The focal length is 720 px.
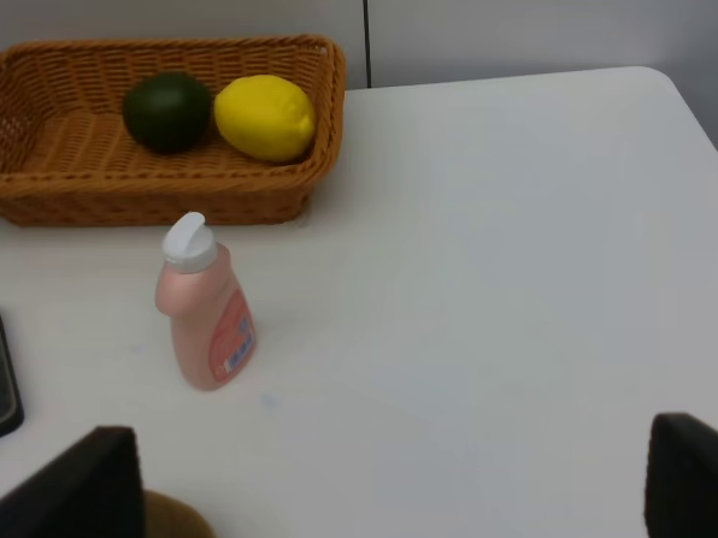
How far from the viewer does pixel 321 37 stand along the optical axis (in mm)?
618

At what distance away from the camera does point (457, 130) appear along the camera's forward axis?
2.081ft

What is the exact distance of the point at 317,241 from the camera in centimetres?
54.7

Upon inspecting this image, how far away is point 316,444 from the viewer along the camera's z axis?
428mm

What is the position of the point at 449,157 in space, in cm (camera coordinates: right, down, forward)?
(7.6, -9.4, 61.0)

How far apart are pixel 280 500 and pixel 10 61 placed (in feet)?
1.477

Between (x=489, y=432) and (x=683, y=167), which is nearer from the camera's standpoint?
(x=489, y=432)

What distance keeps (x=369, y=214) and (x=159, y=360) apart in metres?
0.193

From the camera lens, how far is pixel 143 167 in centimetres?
61.8

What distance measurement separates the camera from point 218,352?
441mm

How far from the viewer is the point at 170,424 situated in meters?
0.443

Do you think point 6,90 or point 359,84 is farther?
point 359,84

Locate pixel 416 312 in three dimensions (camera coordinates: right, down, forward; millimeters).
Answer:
(39, 30, 493)

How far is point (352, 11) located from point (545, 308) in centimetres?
32.7

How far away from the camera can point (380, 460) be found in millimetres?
418

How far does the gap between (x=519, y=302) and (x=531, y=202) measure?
105 millimetres

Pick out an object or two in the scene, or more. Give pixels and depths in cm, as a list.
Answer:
- pink bottle (204, 306): 41.3 cm
